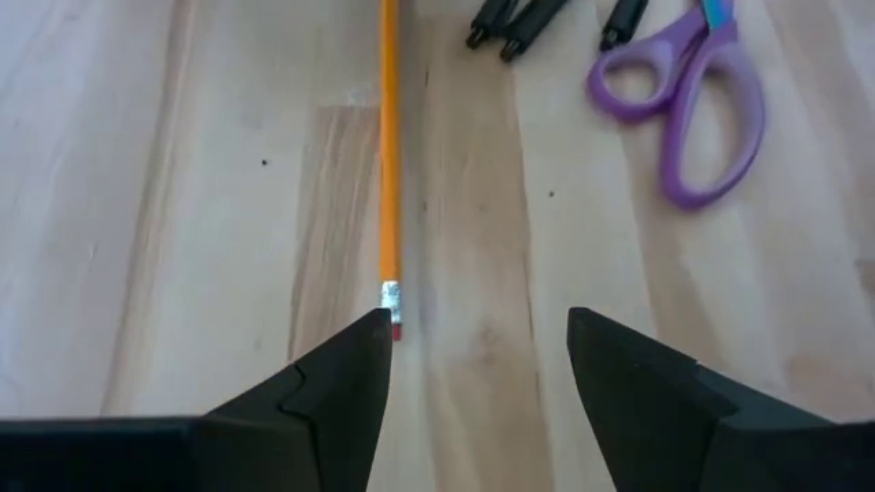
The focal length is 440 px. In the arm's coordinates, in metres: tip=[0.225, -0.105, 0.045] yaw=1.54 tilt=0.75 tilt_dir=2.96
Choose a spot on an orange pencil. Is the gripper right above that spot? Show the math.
Orange pencil: at (390, 151)
Going straight down, the gripper lands at: (451, 357)
Gap right in the image ≈ -0.025 m
Gap up in the image ≈ 0.077 m
Image right, in the arm's axes = (cos(yaw), sin(yaw)) = (cos(1.54), sin(1.54)) = (0.031, 1.000)
Image up, in the arm's axes = (-sin(yaw), cos(yaw)) = (-1.000, 0.031)
Move = gap right × image right + gap up × image up = -0.025 × (0.031, 1.000) + 0.077 × (-1.000, 0.031) = (-0.078, -0.023) m
New position = tip + move = (0.225, -0.105) + (-0.078, -0.023) = (0.147, -0.128) m
Distance to move = √((-0.078)² + (-0.023)²) = 0.081 m
Lined up (within 0.02 m)? 0.081 ≥ 0.02, so no
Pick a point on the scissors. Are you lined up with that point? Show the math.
Scissors: at (693, 47)
Going straight down, the gripper lands at: (451, 357)
Gap right in the image ≈ 0.109 m
Gap up in the image ≈ 0.138 m
Image right, in the arm's axes = (cos(yaw), sin(yaw)) = (cos(1.54), sin(1.54)) = (0.031, 1.000)
Image up, in the arm's axes = (-sin(yaw), cos(yaw)) = (-1.000, 0.031)
Move = gap right × image right + gap up × image up = 0.109 × (0.031, 1.000) + 0.138 × (-1.000, 0.031) = (-0.135, 0.113) m
New position = tip + move = (0.225, -0.105) + (-0.135, 0.113) = (0.090, 0.008) m
Distance to move = √((-0.135)² + 0.113²) = 0.176 m
Lined up (within 0.02 m)? 0.176 ≥ 0.02, so no
